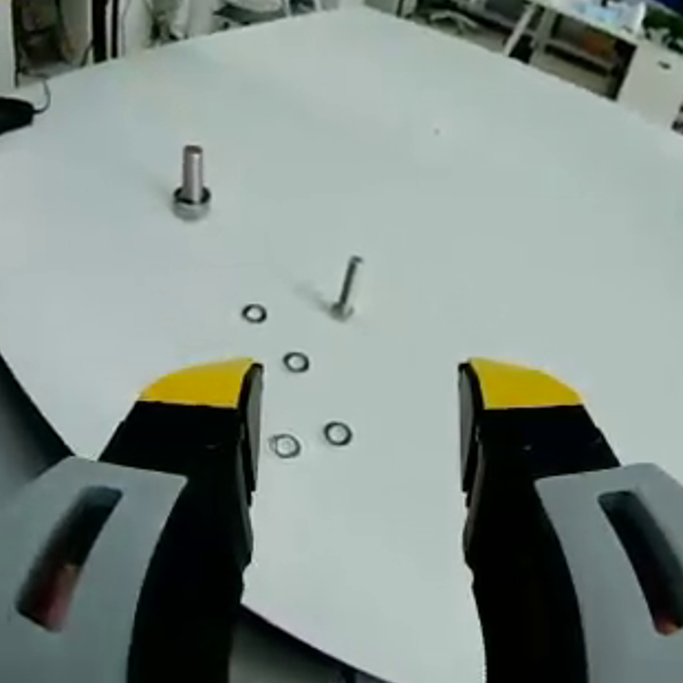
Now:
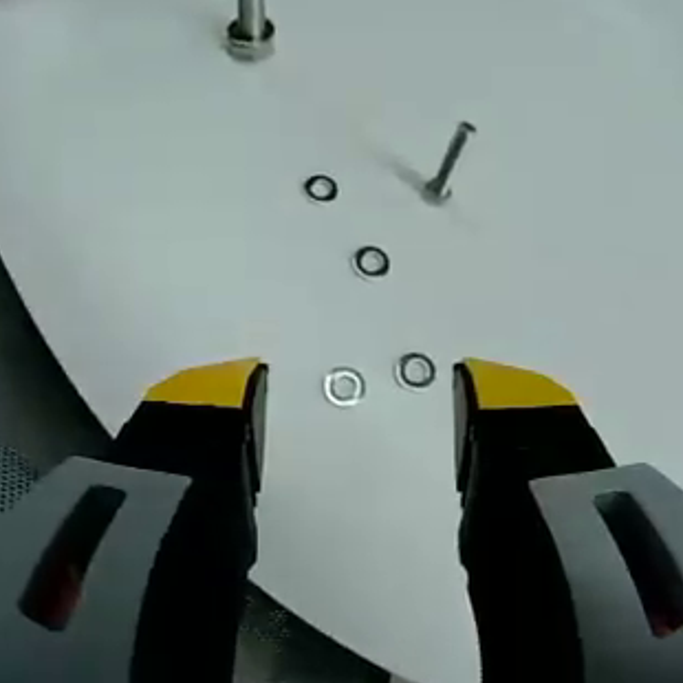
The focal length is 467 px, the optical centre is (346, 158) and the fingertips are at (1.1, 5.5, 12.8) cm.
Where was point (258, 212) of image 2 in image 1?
[208, 331]
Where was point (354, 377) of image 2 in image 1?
[290, 440]
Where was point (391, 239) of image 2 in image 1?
[310, 346]
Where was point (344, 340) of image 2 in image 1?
[282, 416]
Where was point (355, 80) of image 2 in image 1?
[275, 232]
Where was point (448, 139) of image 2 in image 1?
[345, 271]
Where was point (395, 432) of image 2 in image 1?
[329, 478]
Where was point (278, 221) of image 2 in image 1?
[220, 338]
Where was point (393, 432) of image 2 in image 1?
[327, 478]
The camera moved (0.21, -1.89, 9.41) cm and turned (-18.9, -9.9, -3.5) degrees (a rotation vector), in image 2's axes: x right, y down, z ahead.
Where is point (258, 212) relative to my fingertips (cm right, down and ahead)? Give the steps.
In image 1: (208, 331)
Lens distortion: too large to triangulate
Estimated depth ≈ 25.0 cm
Right of the camera = (x - centre x) * depth / focal length = (258 - 346) * 25.0 / 467 = -4.7 cm
Down from the camera = (y - centre y) * depth / focal length = (212 - 158) * 25.0 / 467 = 2.9 cm
Offset = (right, down, depth) - fingertips = (-4.7, 2.9, 25.0) - (1.1, 5.5, 12.8) = (-5.8, -2.6, 12.2) cm
Would the fingertips close on that exact spot? no
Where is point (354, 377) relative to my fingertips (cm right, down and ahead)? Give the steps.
In image 1: (290, 440)
Lens distortion: too large to triangulate
Estimated depth ≈ 20.0 cm
Right of the camera ≈ 0.3 cm
Down from the camera ≈ 10.2 cm
Offset = (right, down, depth) - fingertips = (0.3, 10.2, 20.0) - (1.1, 5.5, 12.8) = (-0.8, 4.7, 7.2) cm
Would the fingertips close on that exact spot? no
